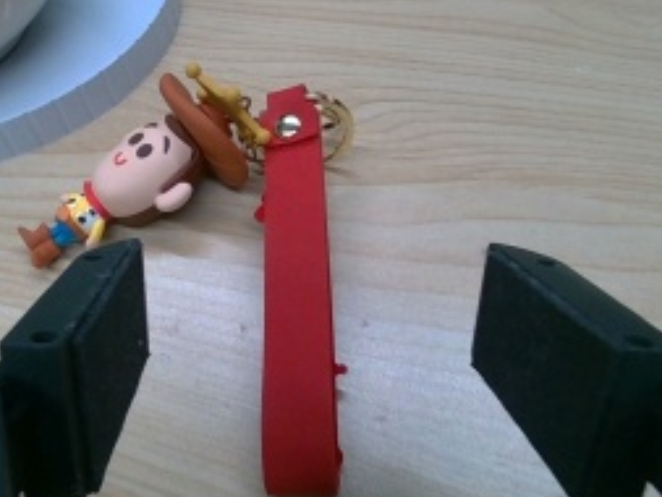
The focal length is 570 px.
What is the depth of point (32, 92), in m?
0.198
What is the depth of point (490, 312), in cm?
9.7
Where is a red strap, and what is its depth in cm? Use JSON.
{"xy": [302, 456], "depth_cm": 12.5}
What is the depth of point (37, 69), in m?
0.206
